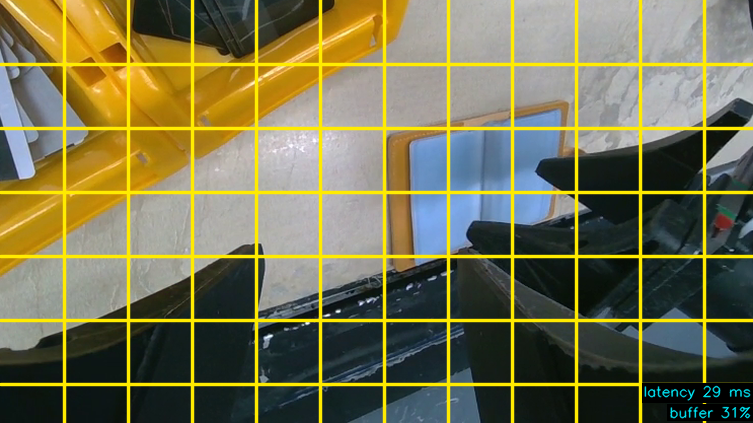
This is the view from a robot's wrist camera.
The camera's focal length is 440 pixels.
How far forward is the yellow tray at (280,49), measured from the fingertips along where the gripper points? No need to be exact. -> 104 mm.
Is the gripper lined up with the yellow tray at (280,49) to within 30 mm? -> No.
